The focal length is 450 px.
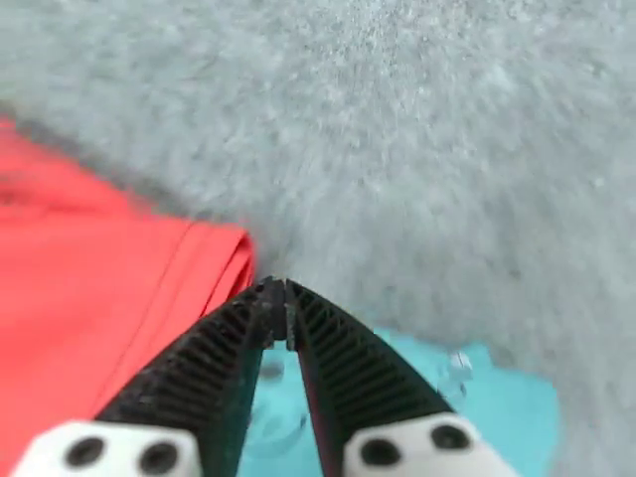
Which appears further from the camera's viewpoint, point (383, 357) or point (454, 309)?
point (454, 309)

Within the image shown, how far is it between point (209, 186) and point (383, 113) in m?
0.078

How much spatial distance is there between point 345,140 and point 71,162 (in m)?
0.106

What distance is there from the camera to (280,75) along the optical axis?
0.178m

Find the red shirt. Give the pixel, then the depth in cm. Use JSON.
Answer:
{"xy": [88, 289], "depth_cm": 16.0}

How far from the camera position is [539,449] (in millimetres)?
207

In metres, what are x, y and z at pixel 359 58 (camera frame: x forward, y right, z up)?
(0.184, 0.019, 0.071)

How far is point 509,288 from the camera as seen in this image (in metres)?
0.219

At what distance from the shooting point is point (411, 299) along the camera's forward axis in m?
0.209

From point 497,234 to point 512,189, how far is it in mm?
22

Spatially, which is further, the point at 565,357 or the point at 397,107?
the point at 565,357

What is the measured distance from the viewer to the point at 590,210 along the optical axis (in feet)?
0.721

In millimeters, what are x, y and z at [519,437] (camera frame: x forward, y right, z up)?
(203, 92, -92)

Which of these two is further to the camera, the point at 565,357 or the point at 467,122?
the point at 565,357

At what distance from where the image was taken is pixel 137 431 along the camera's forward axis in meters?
0.075

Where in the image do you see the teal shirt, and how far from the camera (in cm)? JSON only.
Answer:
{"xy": [498, 407], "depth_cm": 19.9}

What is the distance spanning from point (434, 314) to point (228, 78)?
5.46 inches

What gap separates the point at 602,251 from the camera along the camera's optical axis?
22.7 centimetres

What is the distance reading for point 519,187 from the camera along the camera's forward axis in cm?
20.9
